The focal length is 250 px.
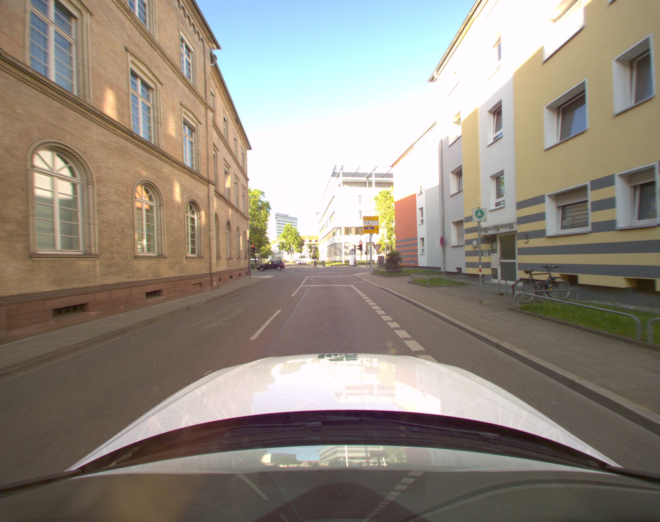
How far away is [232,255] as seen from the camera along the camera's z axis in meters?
19.1

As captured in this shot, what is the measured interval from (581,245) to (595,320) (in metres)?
3.21

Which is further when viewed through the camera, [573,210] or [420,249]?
[420,249]

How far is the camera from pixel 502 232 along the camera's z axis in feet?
32.9

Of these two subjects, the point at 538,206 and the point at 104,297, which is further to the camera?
the point at 538,206

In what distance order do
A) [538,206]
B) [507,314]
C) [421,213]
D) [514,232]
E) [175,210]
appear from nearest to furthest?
[507,314] < [538,206] < [514,232] < [175,210] < [421,213]

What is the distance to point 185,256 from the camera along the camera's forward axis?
1138cm

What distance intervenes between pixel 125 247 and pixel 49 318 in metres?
2.93

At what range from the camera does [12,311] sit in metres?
5.20

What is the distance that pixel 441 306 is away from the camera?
7375 millimetres

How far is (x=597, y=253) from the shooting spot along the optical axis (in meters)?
6.53

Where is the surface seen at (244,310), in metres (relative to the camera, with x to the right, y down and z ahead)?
(-2.91, 1.62, 7.98)

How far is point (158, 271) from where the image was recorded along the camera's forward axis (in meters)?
9.66

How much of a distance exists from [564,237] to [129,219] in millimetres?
13887

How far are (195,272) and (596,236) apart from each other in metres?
14.9

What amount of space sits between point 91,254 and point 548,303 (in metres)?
12.2

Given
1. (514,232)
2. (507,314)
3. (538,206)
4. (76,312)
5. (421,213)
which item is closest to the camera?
(507,314)

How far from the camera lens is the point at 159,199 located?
9.96 meters

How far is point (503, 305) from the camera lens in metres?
6.95

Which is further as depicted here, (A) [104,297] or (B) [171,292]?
(B) [171,292]

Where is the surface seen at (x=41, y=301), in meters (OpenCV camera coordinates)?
(-6.81, 0.97, 5.72)

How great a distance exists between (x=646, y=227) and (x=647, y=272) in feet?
3.20

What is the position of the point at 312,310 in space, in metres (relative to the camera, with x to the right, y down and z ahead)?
(-0.67, 1.52, 7.39)
